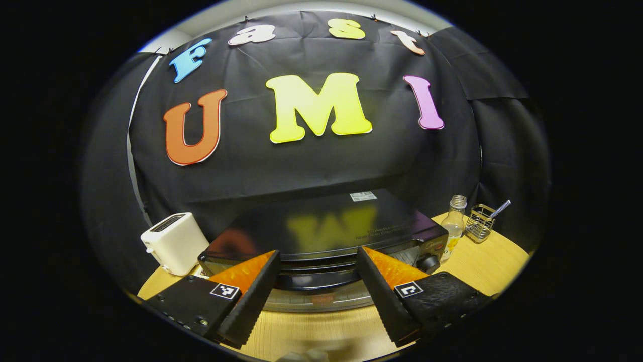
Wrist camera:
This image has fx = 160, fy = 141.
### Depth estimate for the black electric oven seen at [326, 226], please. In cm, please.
Roughly 20.0 centimeters.

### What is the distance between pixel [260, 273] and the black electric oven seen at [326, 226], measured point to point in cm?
Roughly 11.7 centimeters.

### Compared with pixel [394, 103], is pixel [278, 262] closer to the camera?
Yes.

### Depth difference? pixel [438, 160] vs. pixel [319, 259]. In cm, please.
Roughly 36.9 centimeters.

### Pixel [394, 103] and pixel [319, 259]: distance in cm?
Roughly 60.3 centimeters.

